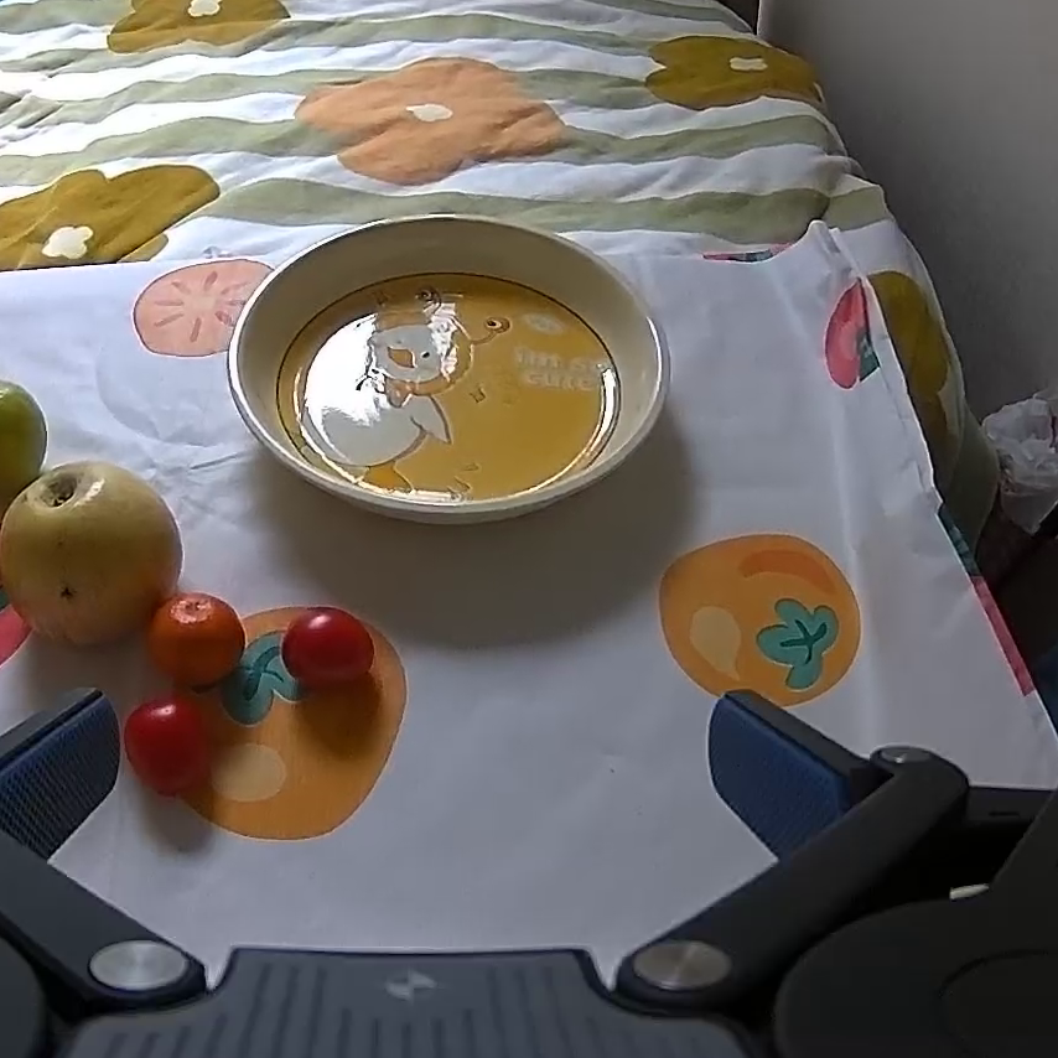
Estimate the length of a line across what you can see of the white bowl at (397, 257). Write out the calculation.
True size: about 19.7 cm
Opposite edges: (229, 369), (667, 369)
Size in pixels = 667 - 229 = 438 px
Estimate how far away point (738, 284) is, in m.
0.496
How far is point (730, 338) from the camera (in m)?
0.466
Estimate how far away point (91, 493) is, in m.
0.334
